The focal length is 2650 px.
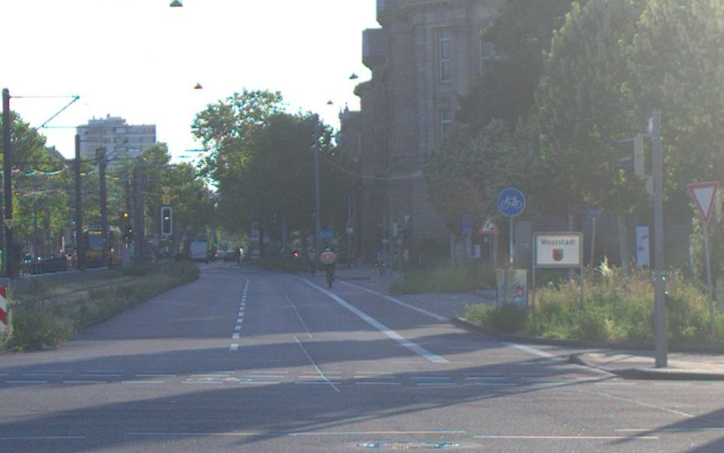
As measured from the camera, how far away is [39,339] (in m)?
41.3

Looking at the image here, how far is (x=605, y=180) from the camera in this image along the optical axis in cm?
6435

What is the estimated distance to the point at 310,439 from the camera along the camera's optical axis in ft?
70.3

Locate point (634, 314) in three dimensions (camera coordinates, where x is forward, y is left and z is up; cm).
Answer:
(5133, -527, -168)

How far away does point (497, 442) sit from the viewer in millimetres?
20933

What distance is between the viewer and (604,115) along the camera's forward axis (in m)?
64.0

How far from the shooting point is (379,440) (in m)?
21.3

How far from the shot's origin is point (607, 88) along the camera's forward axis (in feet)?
209

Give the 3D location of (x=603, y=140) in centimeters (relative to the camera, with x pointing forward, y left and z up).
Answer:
(6429, -584, 206)

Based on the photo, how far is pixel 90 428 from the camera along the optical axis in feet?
74.8

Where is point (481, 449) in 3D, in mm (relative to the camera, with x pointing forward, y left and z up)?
(20305, -914, -1693)

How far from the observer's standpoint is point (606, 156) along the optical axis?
64066 millimetres

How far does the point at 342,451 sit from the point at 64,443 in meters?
2.32
